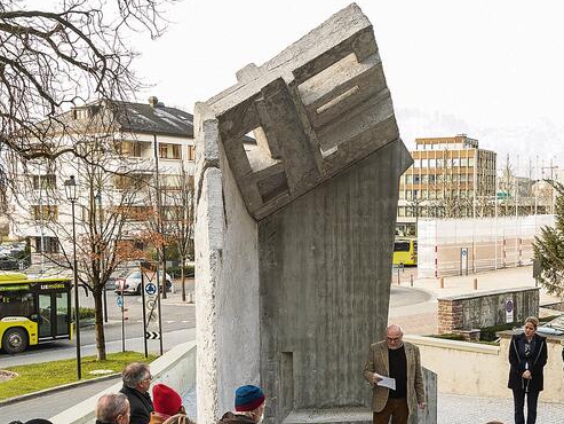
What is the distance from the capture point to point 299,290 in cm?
867

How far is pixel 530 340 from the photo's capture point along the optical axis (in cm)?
874

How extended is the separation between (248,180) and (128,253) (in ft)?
98.0

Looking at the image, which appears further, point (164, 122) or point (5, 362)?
point (164, 122)

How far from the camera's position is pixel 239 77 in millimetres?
8051

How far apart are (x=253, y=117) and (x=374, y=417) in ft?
11.6

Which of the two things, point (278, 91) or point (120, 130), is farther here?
point (120, 130)

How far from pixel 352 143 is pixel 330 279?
1.62 m

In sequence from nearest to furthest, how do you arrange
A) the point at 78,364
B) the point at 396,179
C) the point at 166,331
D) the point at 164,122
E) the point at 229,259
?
the point at 229,259, the point at 396,179, the point at 78,364, the point at 166,331, the point at 164,122

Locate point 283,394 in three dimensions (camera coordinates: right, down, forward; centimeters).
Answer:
(3, 214, 882)

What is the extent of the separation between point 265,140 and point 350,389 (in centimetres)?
314

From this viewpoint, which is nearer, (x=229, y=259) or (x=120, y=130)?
(x=229, y=259)

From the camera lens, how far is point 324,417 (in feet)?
28.5

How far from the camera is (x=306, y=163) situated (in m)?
8.03

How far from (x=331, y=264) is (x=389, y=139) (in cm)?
161

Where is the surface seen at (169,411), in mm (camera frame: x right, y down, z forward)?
(-796, 1451, 5586)

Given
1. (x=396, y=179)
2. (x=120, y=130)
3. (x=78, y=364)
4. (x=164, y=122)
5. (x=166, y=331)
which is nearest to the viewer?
(x=396, y=179)

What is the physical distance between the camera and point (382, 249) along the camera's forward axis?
8634 millimetres

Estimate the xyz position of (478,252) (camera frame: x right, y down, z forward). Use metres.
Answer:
(14.01, 2.91, 51.39)

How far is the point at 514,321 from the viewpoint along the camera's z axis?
24314 millimetres

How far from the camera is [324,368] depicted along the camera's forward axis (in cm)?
880

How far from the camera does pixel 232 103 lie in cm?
721

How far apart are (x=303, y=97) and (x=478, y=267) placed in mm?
45865
